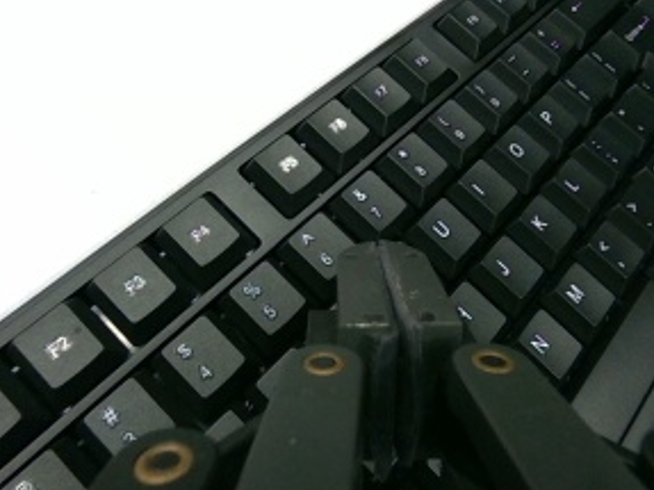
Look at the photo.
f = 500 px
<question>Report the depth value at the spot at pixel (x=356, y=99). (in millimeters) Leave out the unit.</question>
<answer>141</answer>
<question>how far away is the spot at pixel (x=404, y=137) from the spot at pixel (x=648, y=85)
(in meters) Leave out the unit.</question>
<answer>0.095</answer>
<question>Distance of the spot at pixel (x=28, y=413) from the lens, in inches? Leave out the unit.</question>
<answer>3.9</answer>
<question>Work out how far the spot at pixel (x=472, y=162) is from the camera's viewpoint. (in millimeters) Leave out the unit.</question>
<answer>143</answer>
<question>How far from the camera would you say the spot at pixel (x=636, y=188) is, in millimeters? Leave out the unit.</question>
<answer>147</answer>
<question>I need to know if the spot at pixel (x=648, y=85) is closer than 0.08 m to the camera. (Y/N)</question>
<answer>N</answer>
